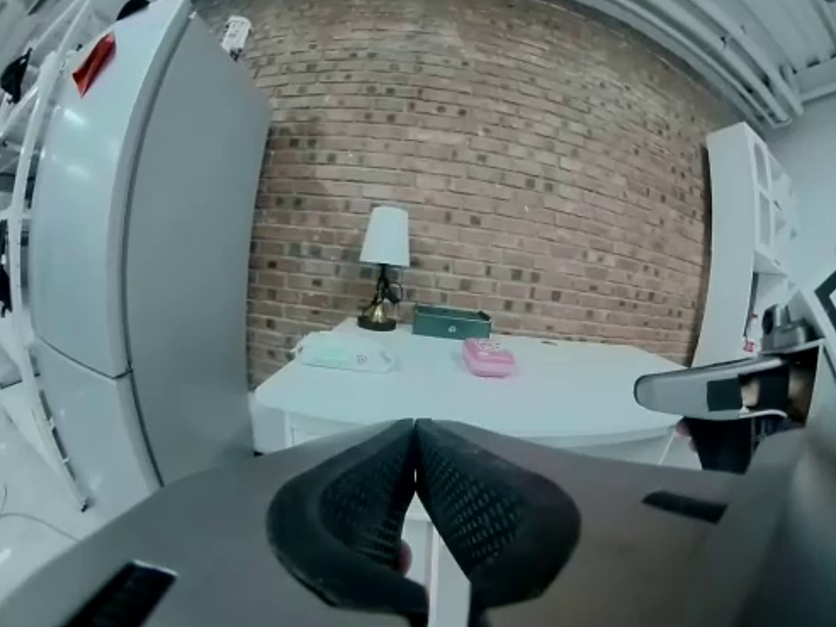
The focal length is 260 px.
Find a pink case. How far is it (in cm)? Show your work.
Position in the image: (486, 357)
Opposite edges: (464, 359), (515, 359)
Apparent size = 515 - 464 = 51 px
Real size ≈ 11.1 cm
Distance = focal length · real size / apparent size = 260 · 11.1 / 51 = 56.6 cm
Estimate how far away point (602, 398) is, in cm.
45.5
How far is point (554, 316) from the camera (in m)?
0.976
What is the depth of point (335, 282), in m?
0.943
